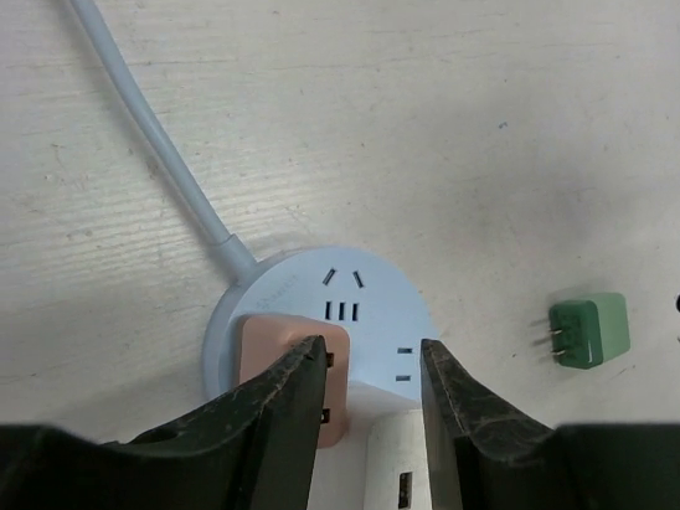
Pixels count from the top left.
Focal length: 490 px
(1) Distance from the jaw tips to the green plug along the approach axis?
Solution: approx. 9.1 centimetres
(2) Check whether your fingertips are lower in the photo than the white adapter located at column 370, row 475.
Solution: no
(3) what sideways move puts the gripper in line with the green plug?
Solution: right by 12.6 centimetres
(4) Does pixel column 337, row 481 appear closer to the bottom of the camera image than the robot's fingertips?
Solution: yes
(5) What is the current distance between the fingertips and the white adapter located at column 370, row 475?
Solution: approx. 3.9 centimetres
